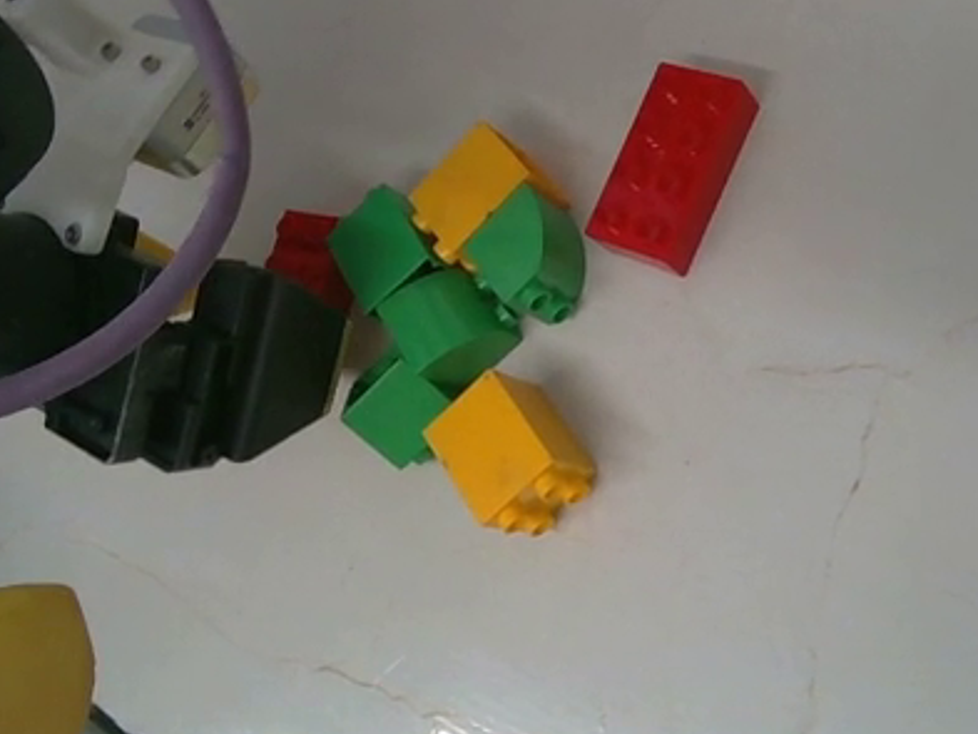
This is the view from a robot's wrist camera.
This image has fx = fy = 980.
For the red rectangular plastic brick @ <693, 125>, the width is 3cm.
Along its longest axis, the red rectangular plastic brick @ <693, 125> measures 6cm.
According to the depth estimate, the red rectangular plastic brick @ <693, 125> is 31cm from the camera.
